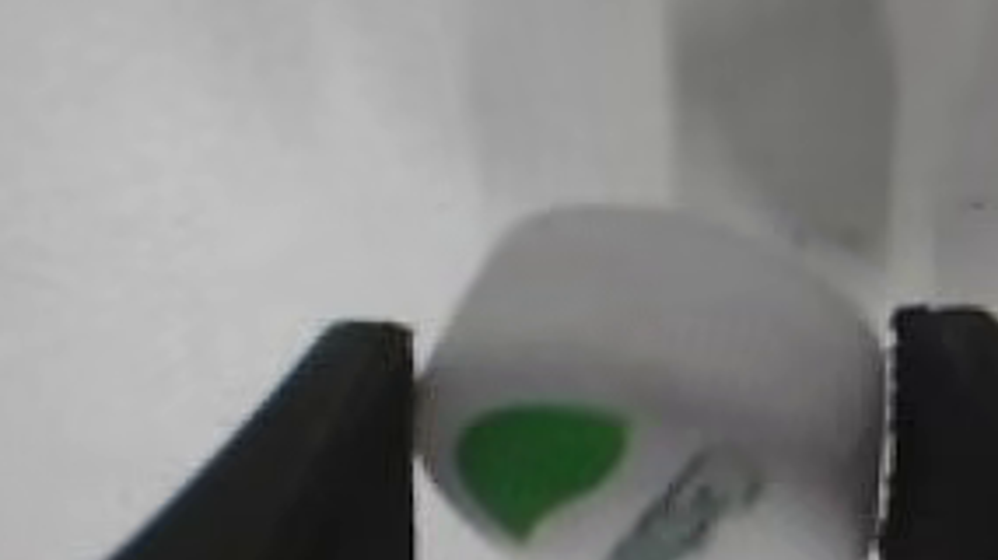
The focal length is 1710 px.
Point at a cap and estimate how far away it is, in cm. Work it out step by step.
Pixel: (656, 446)
Edges: (422, 395), (879, 432)
Size in the image = √((879 − 422)² + (432 − 395)²) = 458 px
Actual size ≈ 2.9 cm
Distance from the camera = focal length × actual size / size in the image = 1710 × 2.9 / 458 = 10.8 cm
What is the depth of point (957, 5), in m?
0.116
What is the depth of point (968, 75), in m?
0.118
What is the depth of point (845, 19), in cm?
11.9
